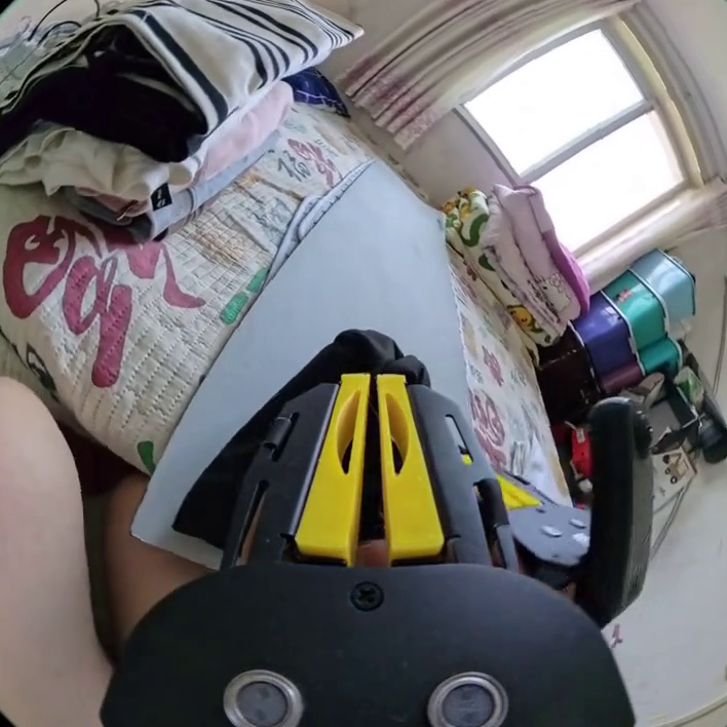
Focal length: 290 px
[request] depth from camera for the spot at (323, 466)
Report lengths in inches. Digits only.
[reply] 3.1
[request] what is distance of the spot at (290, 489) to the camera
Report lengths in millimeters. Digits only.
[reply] 71
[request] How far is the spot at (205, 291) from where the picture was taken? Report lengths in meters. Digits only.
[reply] 0.326
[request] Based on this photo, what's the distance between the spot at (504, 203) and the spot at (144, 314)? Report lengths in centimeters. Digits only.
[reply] 170.7
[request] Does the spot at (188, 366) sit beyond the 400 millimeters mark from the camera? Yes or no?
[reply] no
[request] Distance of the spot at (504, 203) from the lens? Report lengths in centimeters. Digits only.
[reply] 134.6
